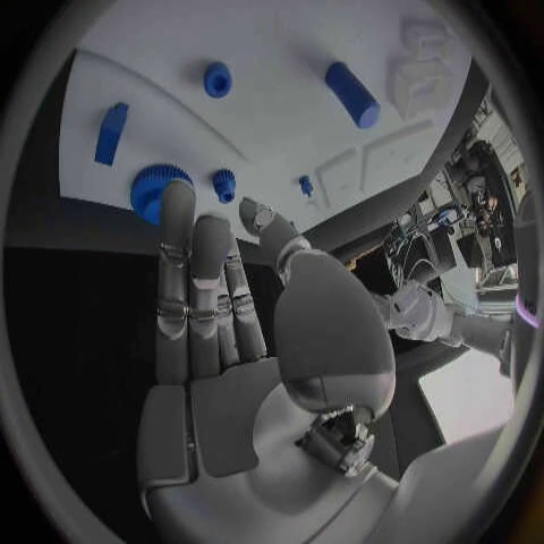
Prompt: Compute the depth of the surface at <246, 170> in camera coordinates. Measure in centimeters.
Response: 13.0

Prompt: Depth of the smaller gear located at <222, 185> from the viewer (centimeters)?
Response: 12.0

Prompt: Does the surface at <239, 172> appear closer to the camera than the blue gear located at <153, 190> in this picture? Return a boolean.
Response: false

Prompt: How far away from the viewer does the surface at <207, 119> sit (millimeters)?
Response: 75

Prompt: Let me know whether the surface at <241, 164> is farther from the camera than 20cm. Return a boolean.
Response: false

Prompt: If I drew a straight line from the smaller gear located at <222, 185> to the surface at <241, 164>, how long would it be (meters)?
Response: 0.023

